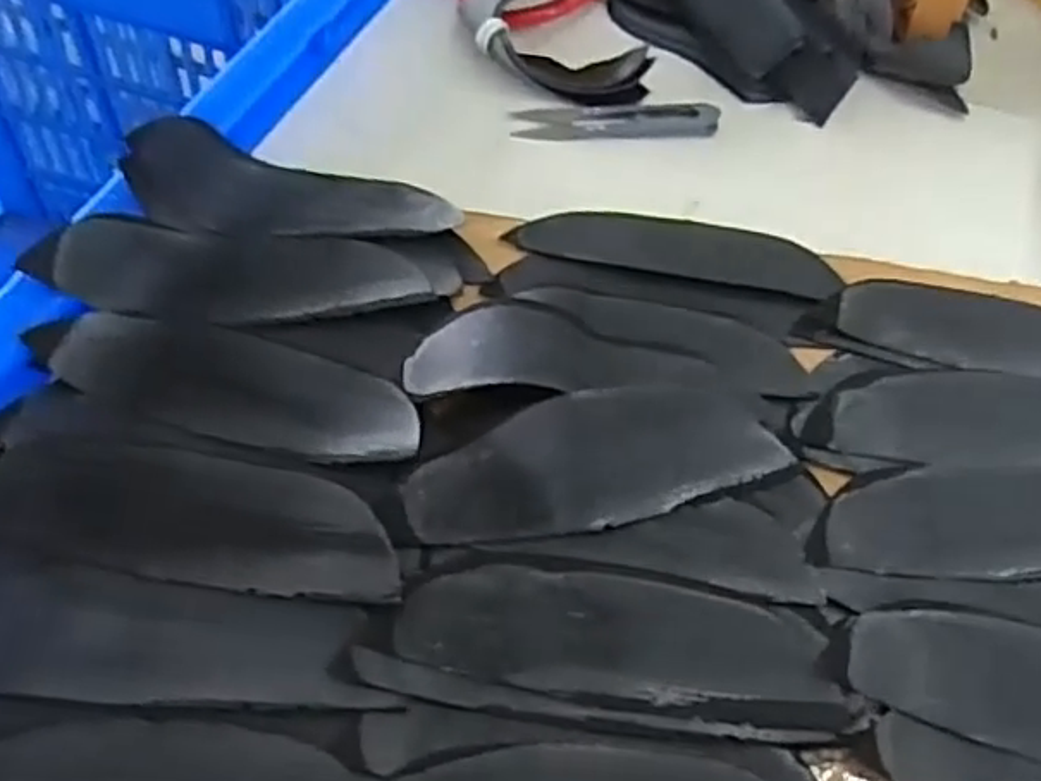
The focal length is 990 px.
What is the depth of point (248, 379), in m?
0.340
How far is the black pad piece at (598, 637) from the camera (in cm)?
31.1
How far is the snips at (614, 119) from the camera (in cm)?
49.2
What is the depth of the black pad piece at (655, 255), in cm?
43.0
